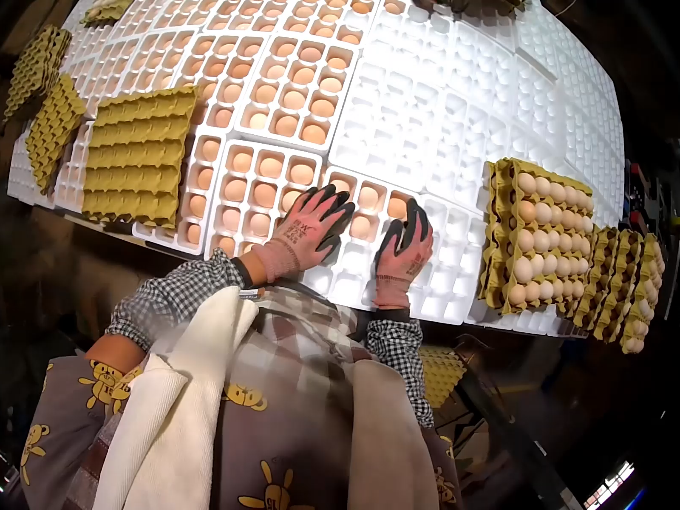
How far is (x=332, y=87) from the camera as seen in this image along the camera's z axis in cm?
43.0

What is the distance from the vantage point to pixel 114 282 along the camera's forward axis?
3.657ft

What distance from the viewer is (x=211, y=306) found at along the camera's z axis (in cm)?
20.0

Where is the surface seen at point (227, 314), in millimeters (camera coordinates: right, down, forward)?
(-89, 48, 191)

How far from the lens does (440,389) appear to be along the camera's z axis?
113.8 cm

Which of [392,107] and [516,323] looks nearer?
[392,107]

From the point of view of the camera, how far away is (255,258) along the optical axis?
362mm

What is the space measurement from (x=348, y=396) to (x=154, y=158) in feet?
1.602

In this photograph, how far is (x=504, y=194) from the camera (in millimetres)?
414

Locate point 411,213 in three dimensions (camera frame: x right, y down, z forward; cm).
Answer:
(11.3, -6.4, 39.3)

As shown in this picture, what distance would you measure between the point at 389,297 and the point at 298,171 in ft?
0.899

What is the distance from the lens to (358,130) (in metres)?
0.484

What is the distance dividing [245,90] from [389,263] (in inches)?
15.98

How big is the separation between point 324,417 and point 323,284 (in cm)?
35.9

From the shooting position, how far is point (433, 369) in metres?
1.097

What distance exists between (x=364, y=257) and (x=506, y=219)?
0.297 meters

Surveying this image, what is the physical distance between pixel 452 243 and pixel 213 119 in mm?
563

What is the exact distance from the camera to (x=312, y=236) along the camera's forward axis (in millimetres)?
389

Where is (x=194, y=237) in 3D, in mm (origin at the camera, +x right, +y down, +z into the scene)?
(-292, -37, 468)
